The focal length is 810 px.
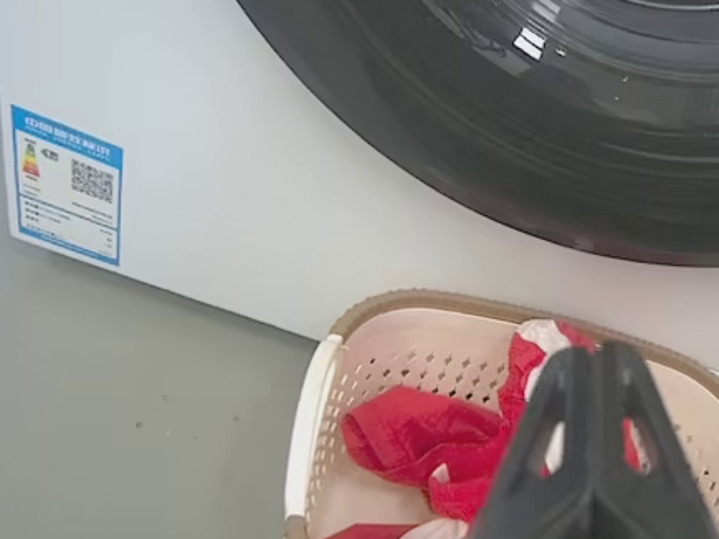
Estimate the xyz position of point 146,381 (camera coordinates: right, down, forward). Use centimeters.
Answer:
(-14.2, 8.0, 62.3)

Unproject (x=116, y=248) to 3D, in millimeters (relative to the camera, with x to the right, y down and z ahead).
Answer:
(-161, -13, 630)

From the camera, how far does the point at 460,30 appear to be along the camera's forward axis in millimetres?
409

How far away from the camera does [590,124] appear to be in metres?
0.409

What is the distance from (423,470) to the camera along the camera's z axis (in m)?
0.550

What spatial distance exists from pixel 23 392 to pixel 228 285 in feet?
0.471

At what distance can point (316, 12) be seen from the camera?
41.4 cm

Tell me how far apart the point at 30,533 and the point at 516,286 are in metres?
0.327

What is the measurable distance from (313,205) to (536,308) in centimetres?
16.3

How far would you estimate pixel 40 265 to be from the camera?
0.673m

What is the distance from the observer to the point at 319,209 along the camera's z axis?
21.66 inches

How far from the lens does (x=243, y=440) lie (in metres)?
0.602

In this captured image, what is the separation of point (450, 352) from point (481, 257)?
0.071 m

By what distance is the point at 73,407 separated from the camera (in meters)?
0.599

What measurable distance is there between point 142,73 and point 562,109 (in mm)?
252

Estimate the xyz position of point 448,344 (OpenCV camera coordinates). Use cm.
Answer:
(6.1, 5.2, 55.0)

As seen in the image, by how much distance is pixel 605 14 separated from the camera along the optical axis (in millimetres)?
431

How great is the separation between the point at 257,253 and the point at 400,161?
0.555 ft
